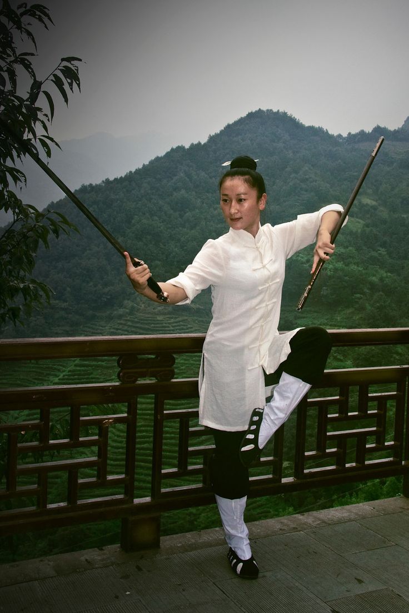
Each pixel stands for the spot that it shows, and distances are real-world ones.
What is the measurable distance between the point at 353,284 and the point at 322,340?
9429 millimetres

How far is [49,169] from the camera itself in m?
1.26

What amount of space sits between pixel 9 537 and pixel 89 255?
4525mm

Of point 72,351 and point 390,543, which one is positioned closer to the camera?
point 72,351

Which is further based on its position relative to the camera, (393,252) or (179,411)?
(393,252)

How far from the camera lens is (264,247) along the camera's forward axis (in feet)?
6.04

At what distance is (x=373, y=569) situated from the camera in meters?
1.86

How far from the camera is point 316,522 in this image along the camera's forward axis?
221 cm

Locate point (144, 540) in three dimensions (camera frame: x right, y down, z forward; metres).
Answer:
(-0.21, 0.82, 1.91)

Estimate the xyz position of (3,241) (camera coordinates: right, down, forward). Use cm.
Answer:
(-97, -31, 264)

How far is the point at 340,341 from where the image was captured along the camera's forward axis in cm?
220

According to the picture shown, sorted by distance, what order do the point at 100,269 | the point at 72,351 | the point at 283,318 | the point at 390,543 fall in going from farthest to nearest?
1. the point at 283,318
2. the point at 100,269
3. the point at 390,543
4. the point at 72,351

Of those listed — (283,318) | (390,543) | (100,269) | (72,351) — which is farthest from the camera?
(283,318)

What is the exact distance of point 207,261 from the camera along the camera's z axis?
5.66 ft

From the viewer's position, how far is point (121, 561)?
6.00ft

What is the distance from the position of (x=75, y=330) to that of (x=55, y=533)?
2743mm

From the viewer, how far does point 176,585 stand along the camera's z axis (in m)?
1.70

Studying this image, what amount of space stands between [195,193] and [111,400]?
7522 mm

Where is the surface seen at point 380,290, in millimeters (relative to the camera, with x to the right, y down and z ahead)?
(3499, -325, 10891)

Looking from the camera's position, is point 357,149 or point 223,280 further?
point 357,149

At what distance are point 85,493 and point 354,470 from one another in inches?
205

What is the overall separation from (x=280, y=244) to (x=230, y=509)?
0.91 m

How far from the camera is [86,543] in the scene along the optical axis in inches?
296
